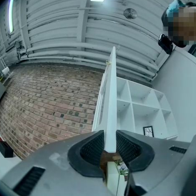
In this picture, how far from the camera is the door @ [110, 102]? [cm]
12.5 centimeters
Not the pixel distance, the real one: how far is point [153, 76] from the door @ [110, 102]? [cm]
168.1 centimeters
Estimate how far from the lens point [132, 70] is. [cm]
116.2 centimeters
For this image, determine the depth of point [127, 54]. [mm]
913 millimeters
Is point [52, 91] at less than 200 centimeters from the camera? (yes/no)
Yes
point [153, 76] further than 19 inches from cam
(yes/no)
Yes
